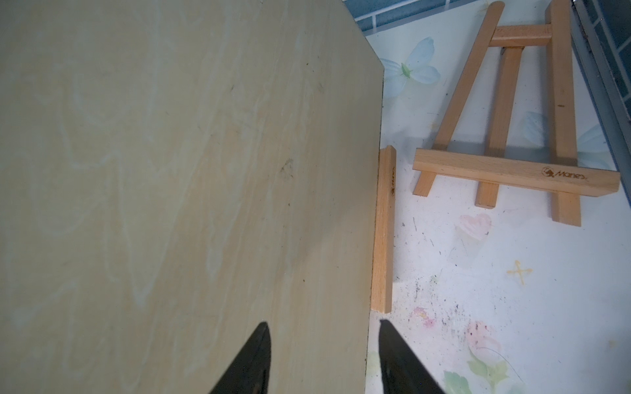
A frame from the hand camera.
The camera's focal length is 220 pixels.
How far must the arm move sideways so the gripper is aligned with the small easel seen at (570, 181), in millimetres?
266 millimetres to the right to line up with the small easel seen at (570, 181).
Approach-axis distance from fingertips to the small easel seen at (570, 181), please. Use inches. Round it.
It's 6 inches.
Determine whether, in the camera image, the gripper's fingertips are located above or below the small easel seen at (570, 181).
The gripper's fingertips appear below the small easel seen at (570, 181) in the camera image.
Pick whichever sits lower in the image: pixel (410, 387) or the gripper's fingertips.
In the image, pixel (410, 387) appears lower than the gripper's fingertips.
